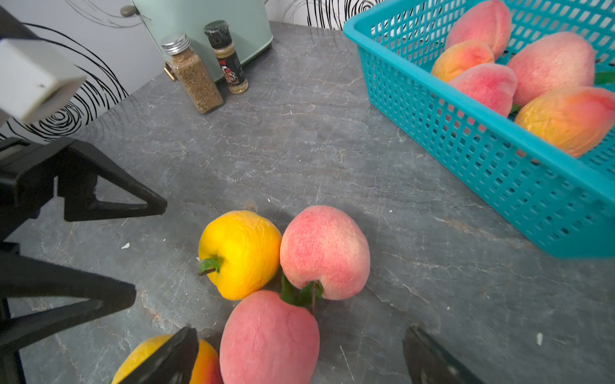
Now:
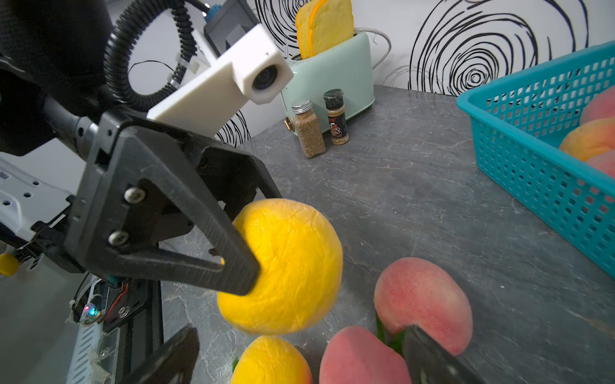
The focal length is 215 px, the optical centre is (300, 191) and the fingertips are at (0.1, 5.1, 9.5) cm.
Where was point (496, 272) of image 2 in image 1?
[386, 199]
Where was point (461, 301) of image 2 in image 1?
[362, 248]
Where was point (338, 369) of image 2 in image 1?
[232, 347]
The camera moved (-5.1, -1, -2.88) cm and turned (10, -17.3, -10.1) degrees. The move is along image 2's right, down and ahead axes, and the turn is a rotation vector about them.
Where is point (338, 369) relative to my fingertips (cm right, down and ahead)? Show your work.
In image 1: (232, 347)
Lens distortion: small
Corrected for the turn = (232, 347) rotated by (-10, 17.3, 10.1) degrees = (263, 388)
Parallax in x = 263 - 338 = -75 px
Pixels from centre = 263 - 300 = -37 px
Depth = (focal length * move right - pixels from centre * move ahead) / parallax = (215 * (-5.1) - (-37) * (-2.88)) / (-75) = (-1096.5 - 106.56) / (-75) = -1203.06 / (-75) = 16.0 cm
Right of the camera ≈ 2.9 cm
Down from the camera ≈ 12.4 cm
Offset = (right, down, depth) - fingertips = (2.9, 12.4, 16.0) - (0.1, 5.1, 9.5) = (2.8, 7.3, 6.5) cm
Between the fingers? no
